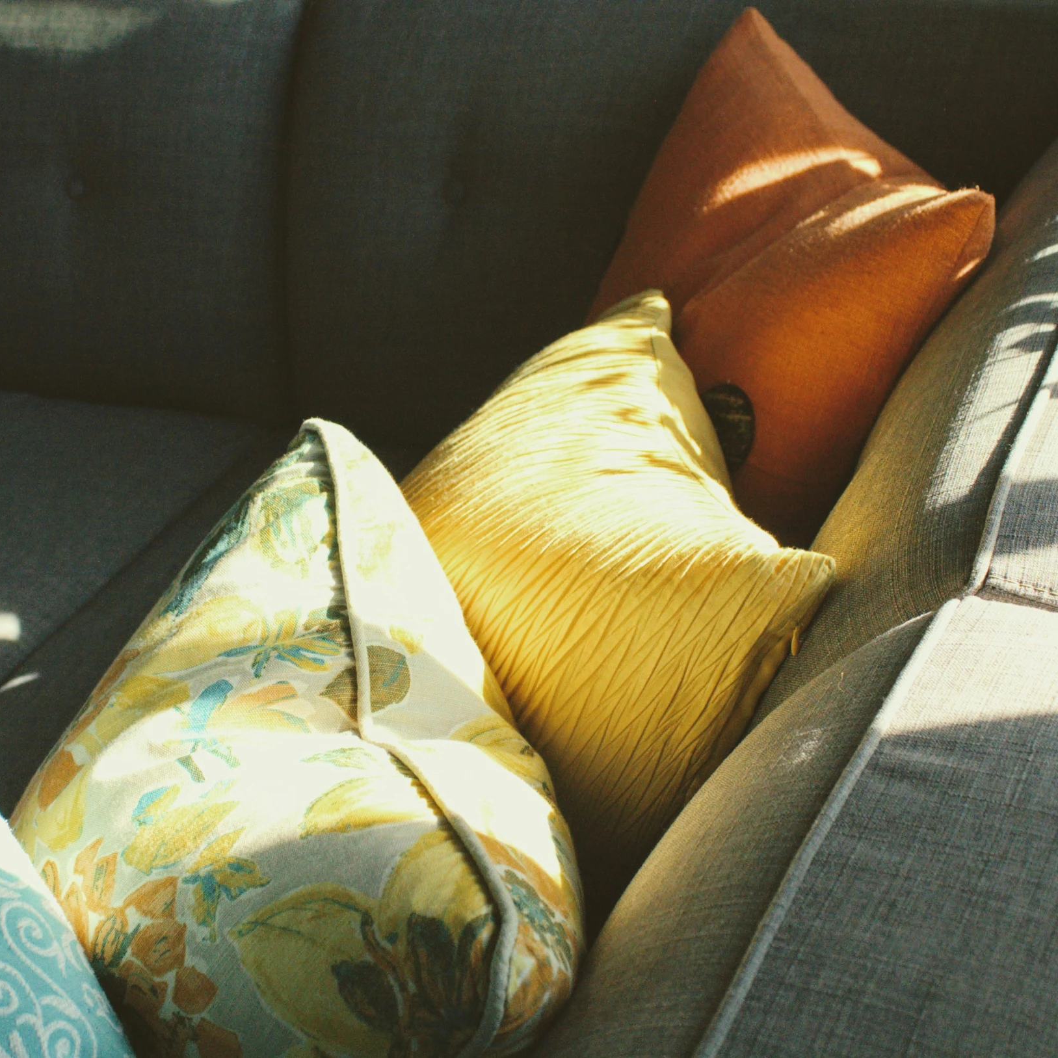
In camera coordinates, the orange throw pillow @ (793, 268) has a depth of 1.249 meters.
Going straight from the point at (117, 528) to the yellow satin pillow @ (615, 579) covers 0.733 meters.
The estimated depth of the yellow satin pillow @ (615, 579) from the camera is 1.038 meters.
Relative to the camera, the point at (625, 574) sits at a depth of 1.035 meters.
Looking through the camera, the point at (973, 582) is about 0.933 meters away.
